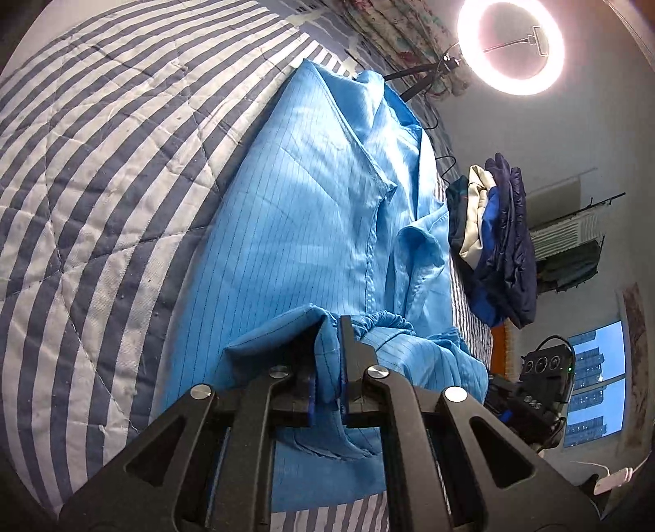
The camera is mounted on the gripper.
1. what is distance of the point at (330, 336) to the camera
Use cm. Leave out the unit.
9.9
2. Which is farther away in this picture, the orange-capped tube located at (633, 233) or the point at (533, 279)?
Can't see any orange-capped tube.
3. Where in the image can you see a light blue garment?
(303, 213)
